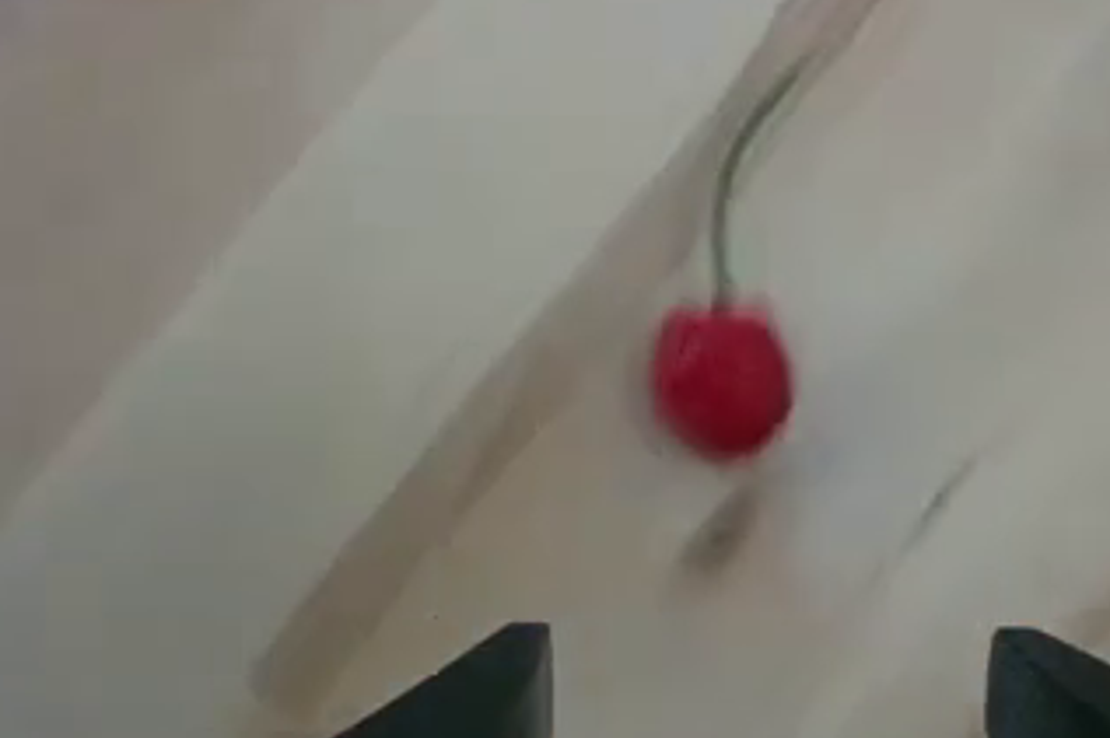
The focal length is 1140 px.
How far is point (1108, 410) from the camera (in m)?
0.215
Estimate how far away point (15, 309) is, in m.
0.182
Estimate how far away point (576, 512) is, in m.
0.200
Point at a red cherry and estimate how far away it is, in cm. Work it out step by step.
Pixel: (719, 375)
Opposite edges: (719, 306), (719, 459)
Size in pixels = 459 - 306 = 153 px
Actual size ≈ 2.5 cm
Depth = focal length × actual size / size in pixels = 1140 × 2.5 / 153 = 18.6 cm
